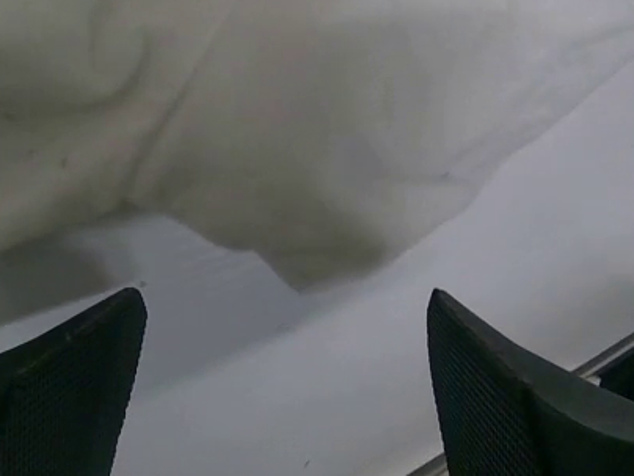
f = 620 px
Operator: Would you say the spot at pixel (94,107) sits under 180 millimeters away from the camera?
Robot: yes
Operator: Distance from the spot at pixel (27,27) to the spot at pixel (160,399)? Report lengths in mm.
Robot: It comes to 111 millimeters.
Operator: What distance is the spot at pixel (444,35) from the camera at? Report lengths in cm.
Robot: Depth: 17.0 centimeters.
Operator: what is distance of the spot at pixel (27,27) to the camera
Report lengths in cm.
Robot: About 11.4 centimeters from the camera.
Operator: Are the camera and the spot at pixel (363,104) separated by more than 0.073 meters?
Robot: yes
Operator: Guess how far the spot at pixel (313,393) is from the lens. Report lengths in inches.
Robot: I'd say 8.7 inches.
